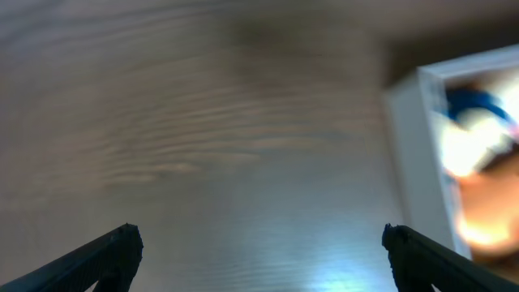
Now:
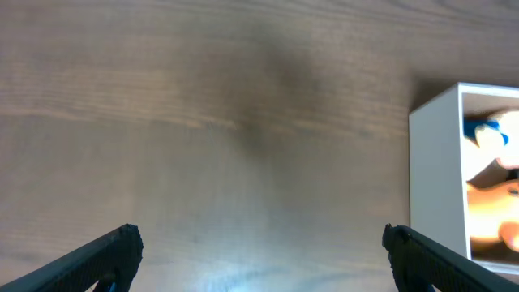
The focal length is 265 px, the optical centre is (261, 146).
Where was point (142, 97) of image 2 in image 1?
[81, 163]
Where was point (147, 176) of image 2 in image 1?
hidden
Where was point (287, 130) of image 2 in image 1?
[246, 157]
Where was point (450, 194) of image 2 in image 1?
[445, 216]
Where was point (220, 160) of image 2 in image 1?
[183, 210]
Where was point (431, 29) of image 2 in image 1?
out of view
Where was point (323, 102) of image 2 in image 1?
[280, 110]
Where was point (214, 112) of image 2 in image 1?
[161, 158]
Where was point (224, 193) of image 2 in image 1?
[198, 245]
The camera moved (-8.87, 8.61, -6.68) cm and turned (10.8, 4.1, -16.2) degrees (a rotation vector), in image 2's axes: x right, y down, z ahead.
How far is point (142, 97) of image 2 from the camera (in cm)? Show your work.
In image 1: (81, 163)
Lens distortion: small
Corrected for the turn = (81, 163) rotated by (-10.8, -4.1, 16.2) degrees = (45, 158)
Shift in x = 45 − 142 = -97 px
Pixels from centre = 45 − 261 = -216 px
Depth = (focal length × move right − pixels from centre × move ahead) ÷ shift = (265 × (-8.87) − (-216) × (-6.68)) ÷ (-97) = (-2350.55 − 1442.88) ÷ (-97) = -3793.43 ÷ (-97) = 39.1 cm
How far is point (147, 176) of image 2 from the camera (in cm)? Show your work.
In image 1: hidden, so can't triangulate
Depth by eye ≈ 36.3 cm
